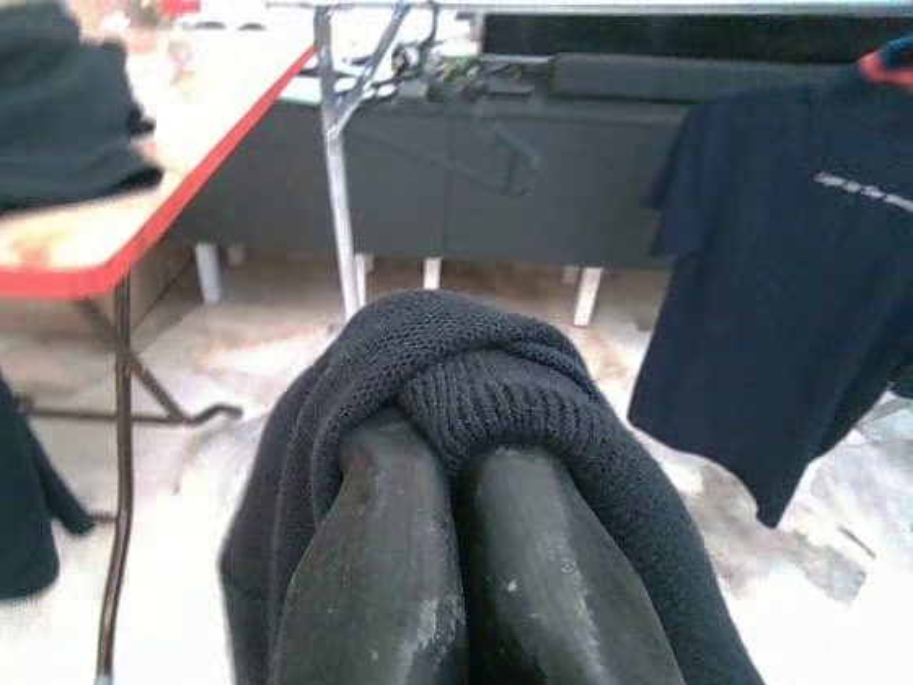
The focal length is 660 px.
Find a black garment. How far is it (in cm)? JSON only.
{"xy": [785, 188], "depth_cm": 83.4}
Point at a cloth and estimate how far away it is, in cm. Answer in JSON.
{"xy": [483, 379], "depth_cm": 8.6}
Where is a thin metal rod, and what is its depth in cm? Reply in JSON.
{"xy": [124, 431], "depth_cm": 95.2}
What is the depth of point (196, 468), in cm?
123.4
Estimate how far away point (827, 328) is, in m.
0.853
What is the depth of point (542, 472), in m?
0.076
